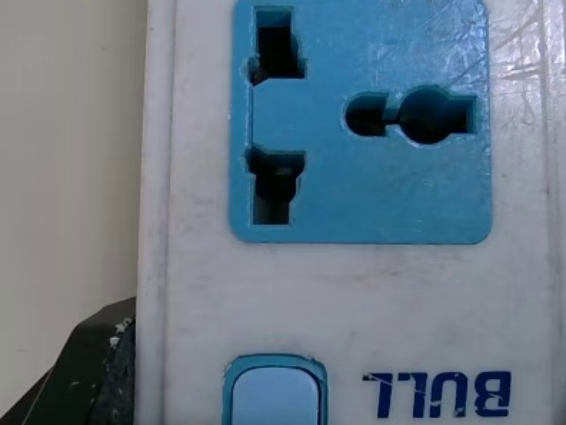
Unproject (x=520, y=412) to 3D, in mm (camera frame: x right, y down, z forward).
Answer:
(31, 26, 71)

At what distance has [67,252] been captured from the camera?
10.1 centimetres

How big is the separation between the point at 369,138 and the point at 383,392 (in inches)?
1.33

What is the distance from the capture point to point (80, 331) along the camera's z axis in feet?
0.25

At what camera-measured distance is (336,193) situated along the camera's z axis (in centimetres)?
7.5

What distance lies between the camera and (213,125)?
7.7 centimetres

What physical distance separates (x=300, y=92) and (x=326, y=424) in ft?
0.14

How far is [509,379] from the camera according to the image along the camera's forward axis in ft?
0.23

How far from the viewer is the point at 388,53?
0.08 meters

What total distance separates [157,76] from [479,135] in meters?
0.04

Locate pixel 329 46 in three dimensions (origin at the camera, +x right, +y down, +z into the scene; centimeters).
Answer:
(0.6, -2.2, 7.8)

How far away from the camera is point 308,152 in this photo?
0.08 metres

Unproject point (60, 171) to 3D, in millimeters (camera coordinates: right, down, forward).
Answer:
(-40, -7, 102)

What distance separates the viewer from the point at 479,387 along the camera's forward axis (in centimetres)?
7.1

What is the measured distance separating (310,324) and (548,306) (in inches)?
1.22

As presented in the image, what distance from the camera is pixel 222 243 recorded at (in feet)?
0.24

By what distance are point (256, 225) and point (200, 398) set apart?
2.4 centimetres
